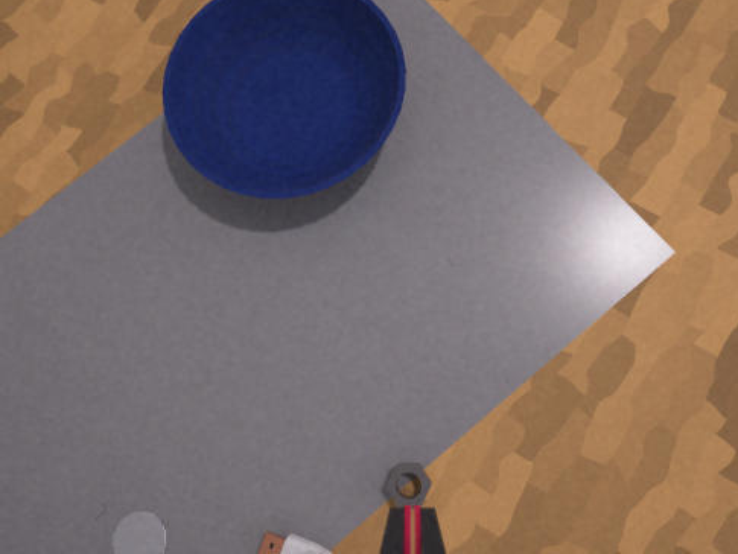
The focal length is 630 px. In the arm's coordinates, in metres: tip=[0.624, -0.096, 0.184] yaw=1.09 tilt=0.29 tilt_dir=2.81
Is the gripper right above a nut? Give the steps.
Nut: at (399, 493)
Where the gripper would land: (423, 478)
Offset right in the image ≈ -0.009 m
Offset up in the image ≈ -0.006 m
Image right, in the arm's axes = (cos(yaw), sin(yaw)) = (cos(1.09), sin(1.09)) = (0.462, 0.887)
Image up, in the arm's axes = (-sin(yaw), cos(yaw)) = (-0.887, 0.462)
Move = offset right * image right + offset up * image up = -0.009 * (0.462, 0.887) + (-0.006) * (-0.887, 0.462) = (0.001, -0.011) m
New position = tip + move = (0.624, -0.096) + (0.001, -0.011) = (0.625, -0.107) m
Distance to move = sqrt(0.001^2 + (-0.011)^2) = 0.011 m
Lined up (within 0.02 m)? 0.011 < 0.02, so yes
